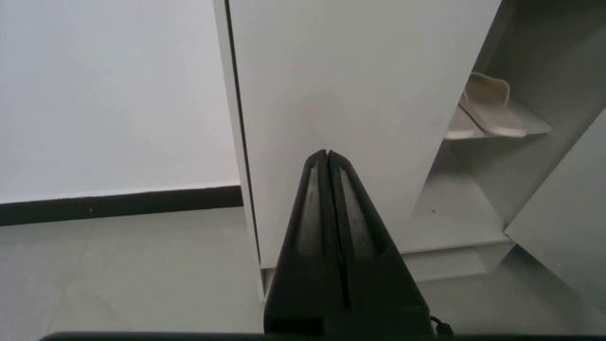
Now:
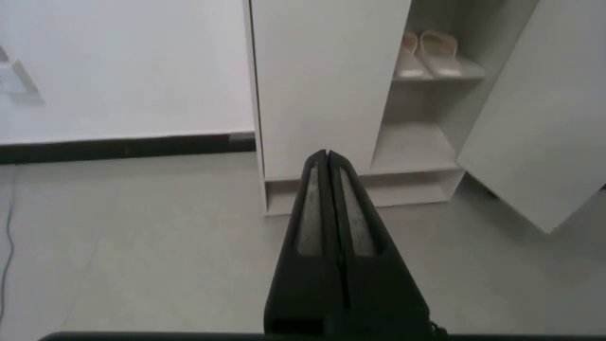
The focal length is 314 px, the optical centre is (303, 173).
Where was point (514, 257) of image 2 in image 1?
out of view
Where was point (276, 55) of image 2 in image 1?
[266, 130]
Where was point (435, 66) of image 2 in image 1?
[486, 122]
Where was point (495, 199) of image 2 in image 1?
[545, 270]
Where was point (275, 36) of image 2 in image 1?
[263, 105]
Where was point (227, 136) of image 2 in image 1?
[212, 191]
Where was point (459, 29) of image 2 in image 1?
[508, 64]
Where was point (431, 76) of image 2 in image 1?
[481, 133]
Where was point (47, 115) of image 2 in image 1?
out of view
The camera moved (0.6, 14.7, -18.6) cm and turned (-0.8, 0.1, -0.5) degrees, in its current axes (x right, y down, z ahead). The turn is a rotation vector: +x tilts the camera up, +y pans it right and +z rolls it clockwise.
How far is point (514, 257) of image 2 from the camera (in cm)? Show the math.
Same point in image 1: out of view, so can't triangulate
Depth by eye ≈ 80.7 cm
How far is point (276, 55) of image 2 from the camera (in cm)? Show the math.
Same point in image 1: (266, 130)
Lens distortion: small
Corrected for the turn = (266, 130) rotated by (0.8, -0.1, 0.5) degrees = (266, 125)
Parallax in y = 125 − 55 = 70 px
Pixels from centre = 125 − 173 = -48 px
Depth = (focal length × move down − pixels from centre × move ahead) ÷ parallax = (314 × 14.7 − (-48) × (-18.6)) ÷ 70 = (4615.8 − 892.8) ÷ 70 = 3723 ÷ 70 = 53.2 cm
